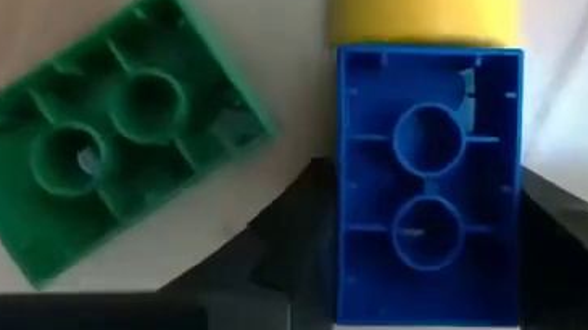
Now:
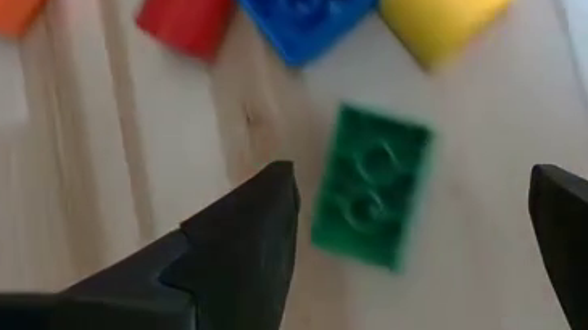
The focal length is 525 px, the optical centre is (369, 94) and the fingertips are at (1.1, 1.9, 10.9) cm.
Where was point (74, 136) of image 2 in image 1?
out of view
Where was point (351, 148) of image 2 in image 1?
[127, 57]
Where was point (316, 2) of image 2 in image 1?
out of view
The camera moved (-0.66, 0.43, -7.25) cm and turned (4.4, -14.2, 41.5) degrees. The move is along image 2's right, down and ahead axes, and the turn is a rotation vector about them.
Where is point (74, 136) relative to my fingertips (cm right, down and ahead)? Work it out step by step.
Same point in image 1: out of view, so can't triangulate
Estimated depth ≈ 21.6 cm
Right of the camera = (x - centre x) * depth / focal length = (74 - 369) * 21.6 / 525 = -12.1 cm
Down from the camera = (y - centre y) * depth / focal length = (136 - 94) * 21.6 / 525 = 1.7 cm
From the fingertips = (right, down, depth) - fingertips = (-12.1, 1.7, 21.6) - (1.1, 1.9, 10.9) = (-13.2, -0.2, 10.7) cm
Between the fingers? no
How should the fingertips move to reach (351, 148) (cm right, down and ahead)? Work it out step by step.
Same point in image 1: (127, 57)
Lens distortion: small
With the camera's turn undone = (127, 57) rotated by (-4.4, 14.2, -41.5) degrees = (307, 210)
Parallax in y = 210 - 148 = 62 px
Pixels from centre = 210 - 94 = 116 px
Depth = (focal length * move down - pixels from centre * move ahead) / parallax = (525 * 0.43 - 116 * (-7.25)) / 62 = (225.75 - (-841)) / 62 = 1066.75 / 62 = 17.2 cm
Right of the camera = (x - centre x) * depth / focal length = (351 - 369) * 17.2 / 525 = -0.6 cm
Down from the camera = (y - centre y) * depth / focal length = (148 - 94) * 17.2 / 525 = 1.8 cm
From the fingertips = (right, down, depth) - fingertips = (-0.6, 1.8, 17.2) - (1.1, 1.9, 10.9) = (-1.7, -0.1, 6.3) cm
Between the fingers? no
